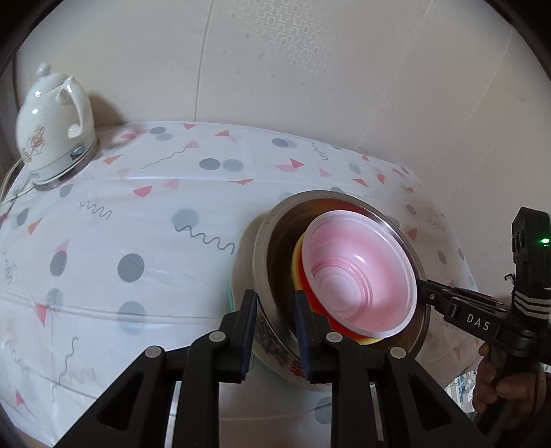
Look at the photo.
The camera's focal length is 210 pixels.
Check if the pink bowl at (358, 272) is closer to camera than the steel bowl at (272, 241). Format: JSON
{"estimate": false}
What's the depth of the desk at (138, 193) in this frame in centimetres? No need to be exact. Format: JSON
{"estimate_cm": 22}
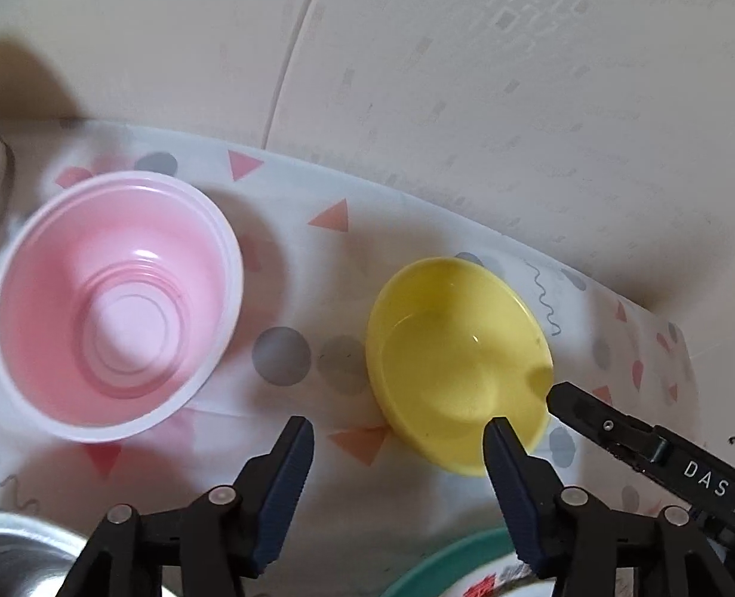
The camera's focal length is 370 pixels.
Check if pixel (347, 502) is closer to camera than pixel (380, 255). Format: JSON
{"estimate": true}
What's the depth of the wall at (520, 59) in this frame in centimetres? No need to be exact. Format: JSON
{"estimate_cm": 17}
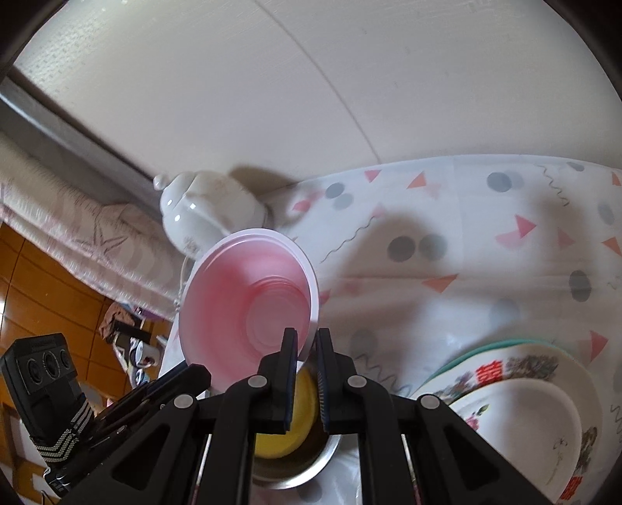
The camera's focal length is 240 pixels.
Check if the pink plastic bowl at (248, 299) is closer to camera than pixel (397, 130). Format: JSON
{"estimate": true}
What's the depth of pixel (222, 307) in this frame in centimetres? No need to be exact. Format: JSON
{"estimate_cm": 19}
